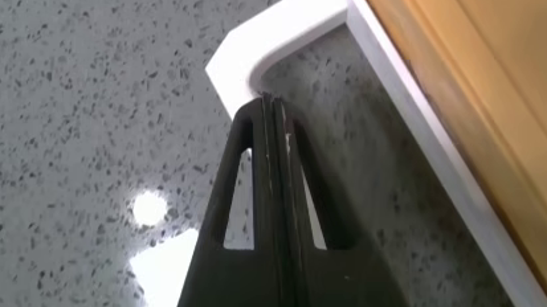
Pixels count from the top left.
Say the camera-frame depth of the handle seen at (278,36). Approximately 0.145 m.
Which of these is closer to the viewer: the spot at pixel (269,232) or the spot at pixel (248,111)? The spot at pixel (269,232).
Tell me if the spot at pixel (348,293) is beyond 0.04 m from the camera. Yes.
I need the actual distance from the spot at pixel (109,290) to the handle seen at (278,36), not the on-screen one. Approximately 0.138 m.
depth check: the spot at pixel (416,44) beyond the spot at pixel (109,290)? No.
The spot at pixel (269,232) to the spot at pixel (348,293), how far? Approximately 0.017 m.
